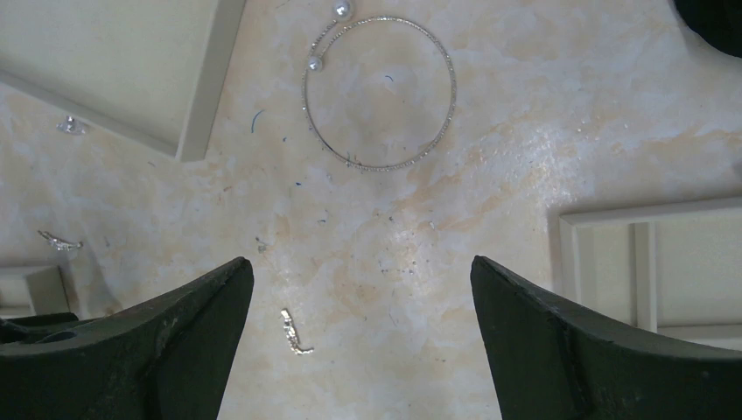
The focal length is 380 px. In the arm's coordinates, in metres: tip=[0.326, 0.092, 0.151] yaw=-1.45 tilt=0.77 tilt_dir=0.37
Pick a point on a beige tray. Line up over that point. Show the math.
Beige tray: at (122, 61)
Going straight down, the gripper lands at: (406, 218)
Gap right in the picture ≈ -0.233 m
Gap up in the picture ≈ 0.121 m
Picture right, in the arm's axes = (cos(yaw), sin(yaw)) = (cos(-1.45), sin(-1.45)) = (0.121, -0.993)
Picture up, in the arm's axes = (-sin(yaw), cos(yaw)) = (0.993, 0.121)
Move = gap right × picture right + gap up × picture up = -0.233 × (0.121, -0.993) + 0.121 × (0.993, 0.121) = (0.092, 0.246) m
Goal = tip + move = (0.326, 0.092) + (0.092, 0.246) = (0.418, 0.338) m
Distance to move = √(0.092² + 0.246²) = 0.263 m
Lined up to begin with (within 0.02 m)? 0.263 ≥ 0.02, so no
